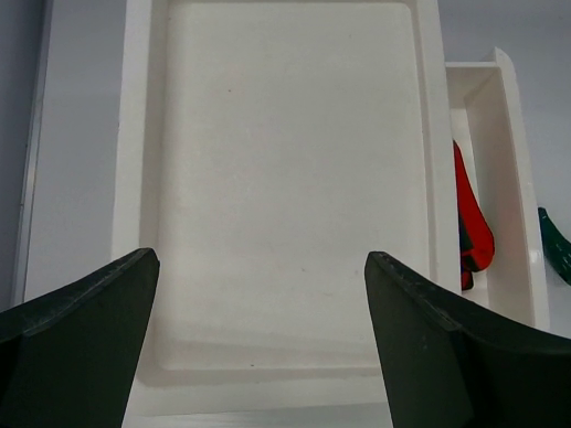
**quick q: the surface at (550, 47) under 30 cm from the cam?**
no

**I'm trying to figure out if the surface at (489, 114) or the surface at (72, 376) is closer to the camera. Which?**
surface at (72, 376)

**quick check: the surface at (519, 345) or the surface at (53, 136) closer to cam?**
surface at (519, 345)

**Can you see whether the surface at (113, 241) or the surface at (229, 232) is farther from the camera?**
surface at (229, 232)

